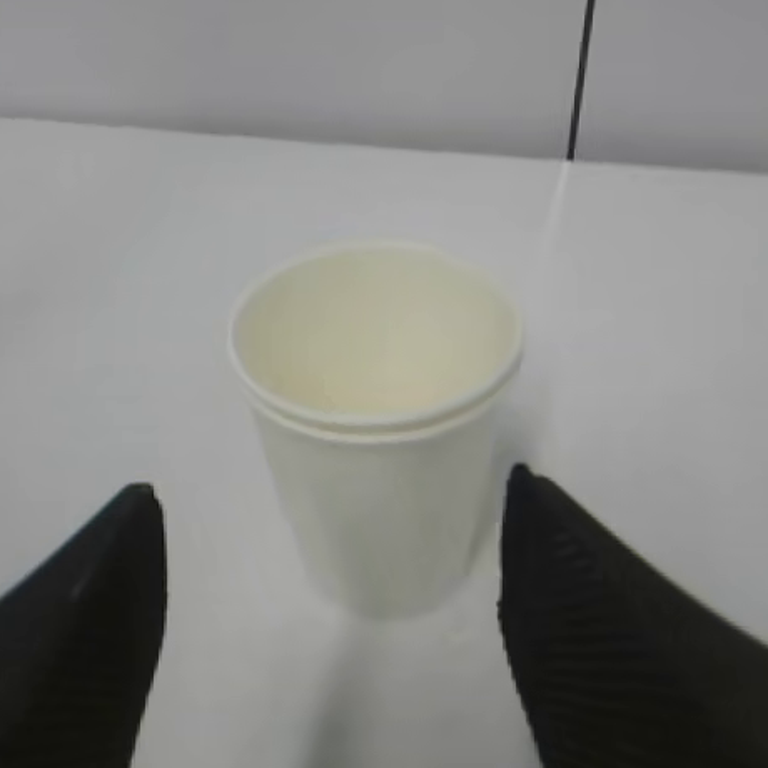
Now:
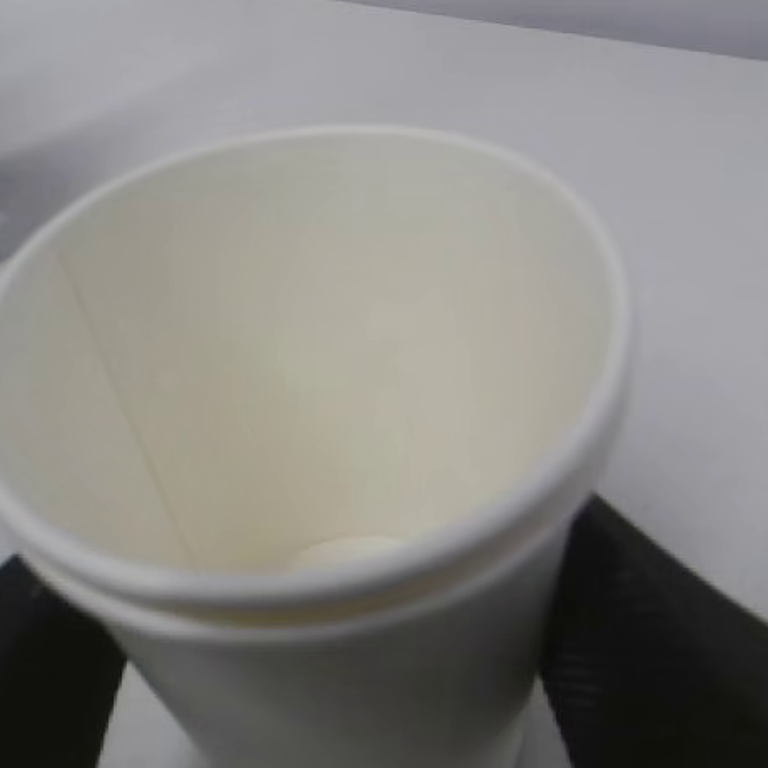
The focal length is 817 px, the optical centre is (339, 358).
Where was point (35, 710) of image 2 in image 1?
on the gripper
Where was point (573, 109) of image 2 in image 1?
[253, 201]
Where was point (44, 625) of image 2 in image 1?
on the gripper
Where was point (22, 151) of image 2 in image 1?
out of view
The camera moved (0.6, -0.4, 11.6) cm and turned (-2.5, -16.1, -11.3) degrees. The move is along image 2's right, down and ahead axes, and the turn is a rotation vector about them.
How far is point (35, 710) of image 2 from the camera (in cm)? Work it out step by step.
Same point in image 1: it moves with the camera, so can't triangulate
Depth ≈ 8.0 cm
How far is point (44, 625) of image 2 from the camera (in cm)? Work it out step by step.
Same point in image 1: it moves with the camera, so can't triangulate
Depth ≈ 8.3 cm
